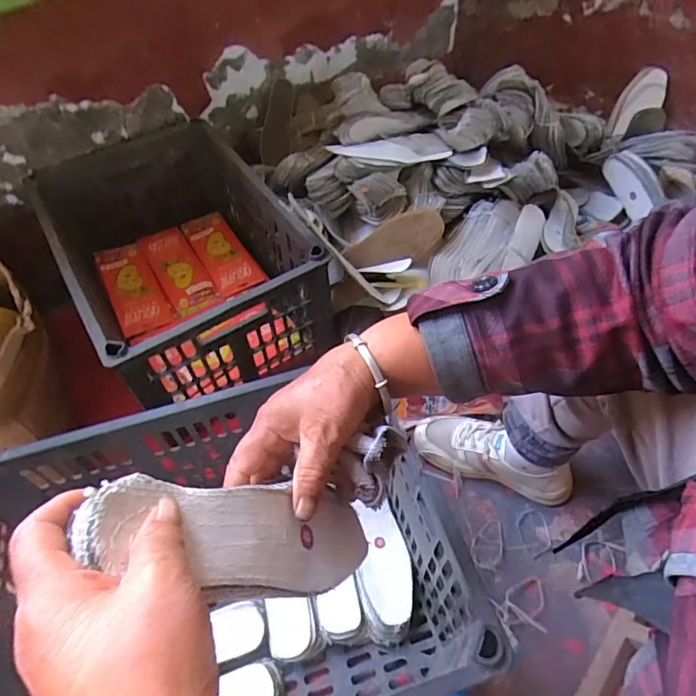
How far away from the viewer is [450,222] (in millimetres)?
897

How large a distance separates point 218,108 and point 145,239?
341 mm

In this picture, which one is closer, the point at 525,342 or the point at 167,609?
the point at 167,609

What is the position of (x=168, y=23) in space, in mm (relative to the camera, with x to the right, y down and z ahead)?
(-351, -635, 957)

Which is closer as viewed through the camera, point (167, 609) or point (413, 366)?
point (167, 609)

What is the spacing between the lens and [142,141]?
3.116 ft

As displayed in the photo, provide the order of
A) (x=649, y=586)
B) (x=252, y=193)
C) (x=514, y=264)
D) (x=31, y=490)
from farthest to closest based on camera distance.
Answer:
(x=252, y=193), (x=514, y=264), (x=31, y=490), (x=649, y=586)

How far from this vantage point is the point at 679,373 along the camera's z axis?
12.51 inches

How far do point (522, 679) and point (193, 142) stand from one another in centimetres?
106.3

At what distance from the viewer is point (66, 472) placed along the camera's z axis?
58.9 centimetres

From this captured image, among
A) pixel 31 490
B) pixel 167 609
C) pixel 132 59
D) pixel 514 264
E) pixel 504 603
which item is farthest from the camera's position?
pixel 132 59

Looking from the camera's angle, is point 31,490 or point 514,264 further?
point 514,264

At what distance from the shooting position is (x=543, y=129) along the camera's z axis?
84.1cm

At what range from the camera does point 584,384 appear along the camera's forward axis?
337mm

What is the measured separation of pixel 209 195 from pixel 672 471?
99.2 cm

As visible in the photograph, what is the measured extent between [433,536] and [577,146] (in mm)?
797

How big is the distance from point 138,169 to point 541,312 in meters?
0.926

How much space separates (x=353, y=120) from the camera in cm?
85.7

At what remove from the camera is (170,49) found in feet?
3.279

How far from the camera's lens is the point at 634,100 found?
1.108 m

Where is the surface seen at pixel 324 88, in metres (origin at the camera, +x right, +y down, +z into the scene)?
(-0.060, -0.650, 1.222)

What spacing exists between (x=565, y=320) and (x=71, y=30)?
1.023 metres

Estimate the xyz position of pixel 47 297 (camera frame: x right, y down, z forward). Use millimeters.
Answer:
(-611, -104, 993)
